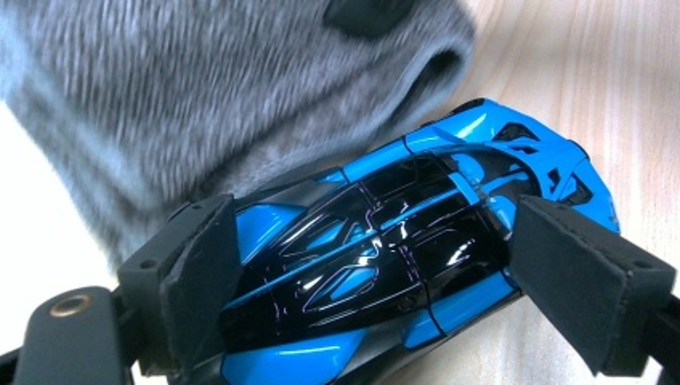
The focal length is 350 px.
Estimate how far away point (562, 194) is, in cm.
10.3
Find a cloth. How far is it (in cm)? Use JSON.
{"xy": [178, 98], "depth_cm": 10.7}
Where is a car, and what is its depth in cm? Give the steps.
Position in the image: (374, 238)
Opposite edges: (357, 159), (442, 341)
Span in pixels = sqrt((442 - 357)^2 + (341 - 159)^2) = 201 px
Real span ≈ 6.2 cm
Depth = focal length * real span / span in pixels = 350 * 6.2 / 201 = 10.8 cm
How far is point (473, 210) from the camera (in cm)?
10.6
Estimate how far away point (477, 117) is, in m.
0.13
